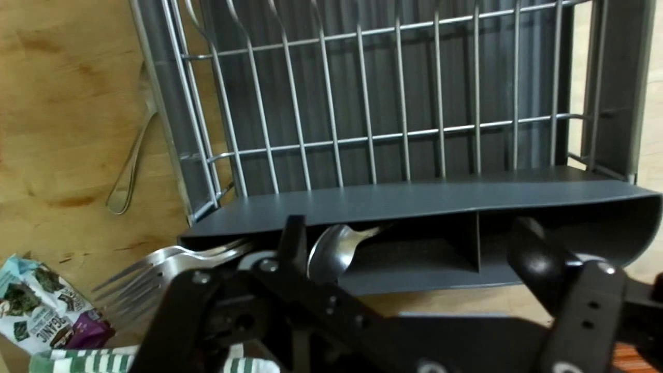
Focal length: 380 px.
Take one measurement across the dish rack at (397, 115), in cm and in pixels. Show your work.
True span: about 32.4 cm
Edge pixels: (170, 147), (639, 147)
Span in pixels = 639 - 170 = 469 px
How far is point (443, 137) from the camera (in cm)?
33.3
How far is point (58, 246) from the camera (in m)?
0.450
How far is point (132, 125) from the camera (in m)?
0.398
